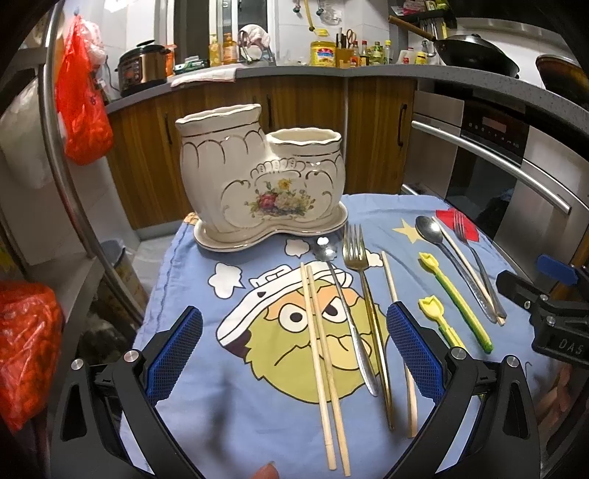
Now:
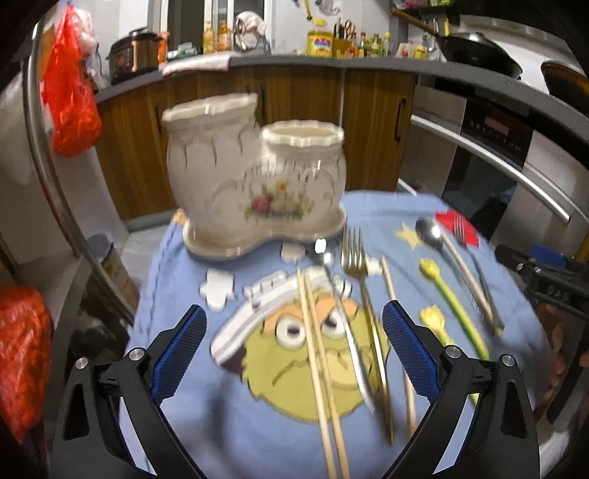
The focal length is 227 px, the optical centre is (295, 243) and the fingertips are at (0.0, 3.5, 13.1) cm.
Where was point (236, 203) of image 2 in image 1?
[243, 201]
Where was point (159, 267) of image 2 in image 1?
[171, 263]
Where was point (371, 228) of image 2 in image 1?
[372, 225]
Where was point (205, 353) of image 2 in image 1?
[212, 338]
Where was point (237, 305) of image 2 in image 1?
[244, 295]
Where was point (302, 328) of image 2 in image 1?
[304, 315]
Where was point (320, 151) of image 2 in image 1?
[318, 151]
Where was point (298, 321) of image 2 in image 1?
[300, 309]
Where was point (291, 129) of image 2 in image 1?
[292, 132]
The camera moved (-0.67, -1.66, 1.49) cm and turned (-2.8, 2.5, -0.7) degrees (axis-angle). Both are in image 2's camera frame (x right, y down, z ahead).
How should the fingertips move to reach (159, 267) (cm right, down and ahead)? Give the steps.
In image 1: (171, 263)
Lens distortion: too large to triangulate
Depth by eye ≈ 21.0 cm
Right of the camera ≈ -14.4 cm
Down from the camera ≈ 2.6 cm
From the fingertips = (right, down, depth) − fingertips = (-14.4, 2.6, 21.0) − (0.0, 3.5, 13.1) = (-14.4, -0.9, 7.9) cm
If I closed now, would that point be between the fingertips? no
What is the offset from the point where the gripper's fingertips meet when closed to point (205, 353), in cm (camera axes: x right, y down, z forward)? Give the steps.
In image 1: (212, 338)
Lens distortion: too large to triangulate
Depth by eye ≈ 15.4 cm
Right of the camera ≈ -7.0 cm
Down from the camera ≈ 8.6 cm
From the fingertips = (right, down, depth) − fingertips = (-7.0, 8.6, 15.4) − (0.0, 3.5, 13.1) = (-7.0, 5.1, 2.3) cm
If I closed now, would that point be between the fingertips? no
